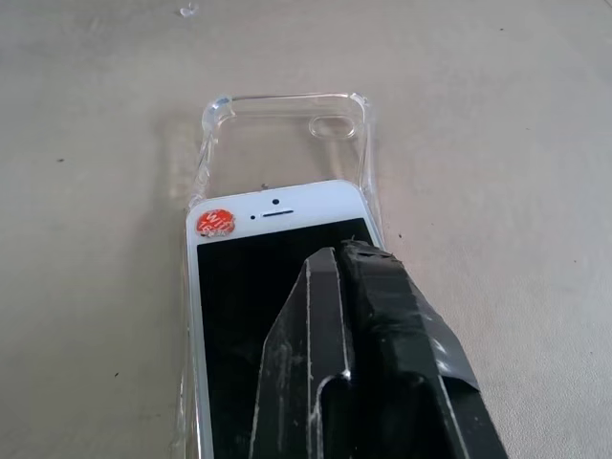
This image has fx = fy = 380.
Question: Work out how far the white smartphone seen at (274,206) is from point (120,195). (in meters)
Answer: 0.056 meters

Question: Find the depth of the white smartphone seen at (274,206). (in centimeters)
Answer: 12.4 centimeters

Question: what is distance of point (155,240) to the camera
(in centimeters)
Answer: 12.5 centimeters

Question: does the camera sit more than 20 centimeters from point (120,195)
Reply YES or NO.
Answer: NO

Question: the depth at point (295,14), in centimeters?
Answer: 17.7 centimeters

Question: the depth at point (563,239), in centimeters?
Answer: 12.6 centimeters

